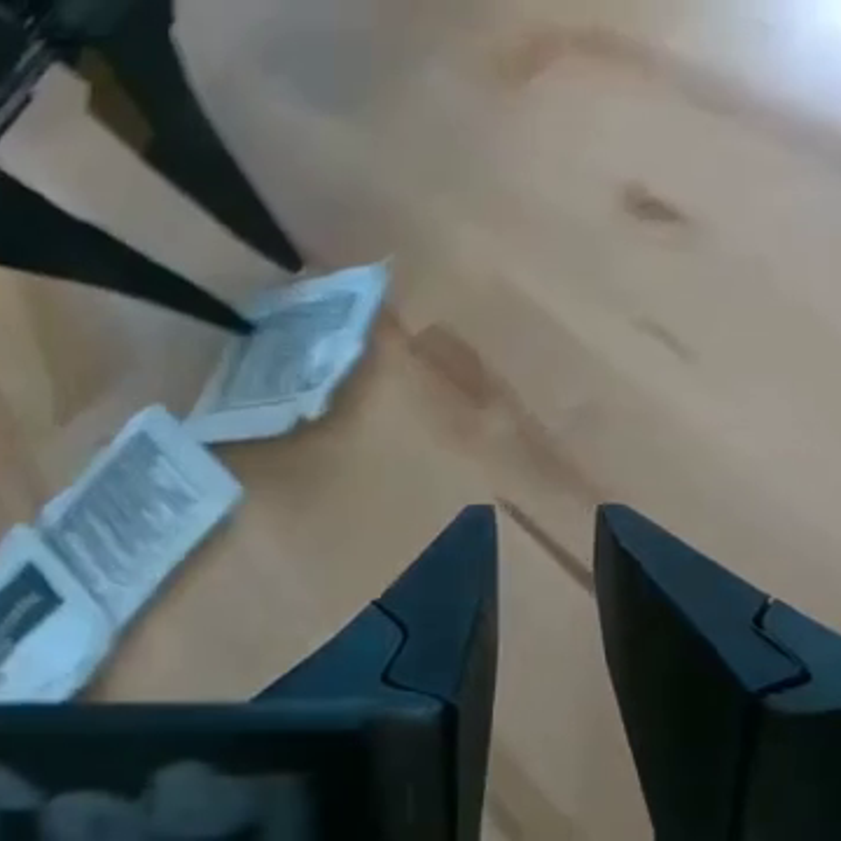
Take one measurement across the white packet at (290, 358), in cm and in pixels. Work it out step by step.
Physical size ≈ 5.5 cm
Edge pixels: (245, 441), (338, 271)
Size in pixels = √((338 - 245)² + (441 - 271)²) = 194 px
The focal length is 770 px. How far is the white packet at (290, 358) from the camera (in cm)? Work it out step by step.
Depth = focal length · physical size / size in pixels = 770 · 5.5 / 194 = 21.8 cm
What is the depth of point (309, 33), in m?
0.291
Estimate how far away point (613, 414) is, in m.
0.176
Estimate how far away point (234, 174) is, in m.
0.204
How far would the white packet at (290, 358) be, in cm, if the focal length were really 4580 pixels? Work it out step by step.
Depth = focal length · physical size / size in pixels = 4580 · 5.5 / 194 = 129.8 cm
